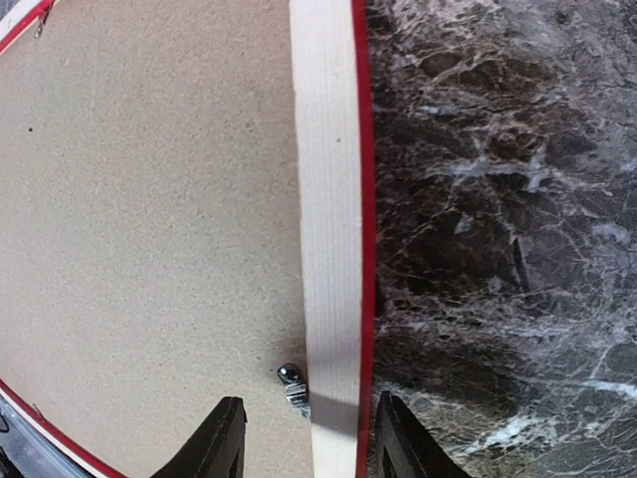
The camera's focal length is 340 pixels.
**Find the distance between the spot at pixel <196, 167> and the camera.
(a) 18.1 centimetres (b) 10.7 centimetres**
b

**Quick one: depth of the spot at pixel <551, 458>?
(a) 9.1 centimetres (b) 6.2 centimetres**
a

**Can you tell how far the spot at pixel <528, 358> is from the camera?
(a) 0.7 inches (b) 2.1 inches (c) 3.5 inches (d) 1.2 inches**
c

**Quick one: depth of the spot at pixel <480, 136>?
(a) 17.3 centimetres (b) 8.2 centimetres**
b

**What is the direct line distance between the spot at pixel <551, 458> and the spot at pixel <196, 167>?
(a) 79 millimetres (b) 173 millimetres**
b

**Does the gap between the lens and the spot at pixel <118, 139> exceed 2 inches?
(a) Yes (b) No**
a

